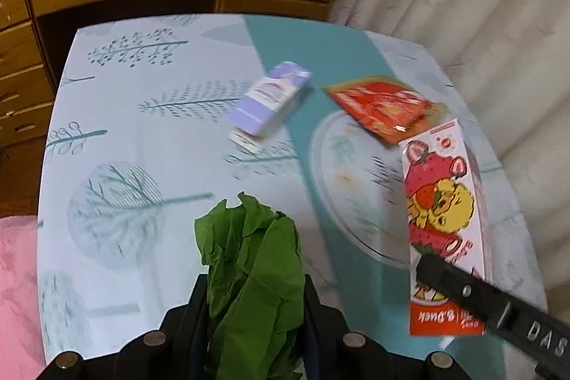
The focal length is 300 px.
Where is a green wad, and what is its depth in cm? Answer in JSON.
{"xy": [253, 293], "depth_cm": 9.0}
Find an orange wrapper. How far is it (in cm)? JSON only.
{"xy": [383, 107], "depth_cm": 31.4}
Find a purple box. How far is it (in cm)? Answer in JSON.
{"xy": [270, 103], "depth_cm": 25.8}
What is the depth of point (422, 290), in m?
0.15
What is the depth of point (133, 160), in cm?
24.9
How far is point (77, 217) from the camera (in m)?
0.22
